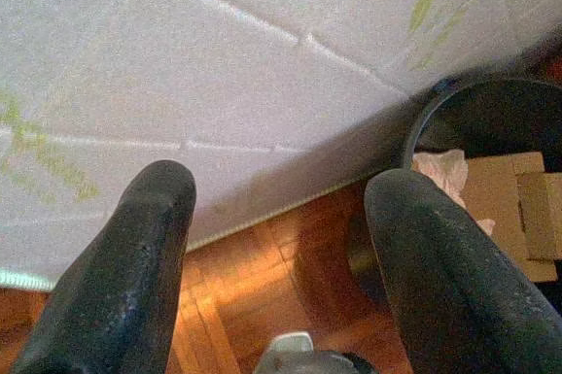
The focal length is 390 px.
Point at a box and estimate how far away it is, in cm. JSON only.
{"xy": [539, 188], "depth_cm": 44.4}
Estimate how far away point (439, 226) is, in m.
0.070
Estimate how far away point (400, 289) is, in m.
0.083
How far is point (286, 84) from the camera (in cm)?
23.6
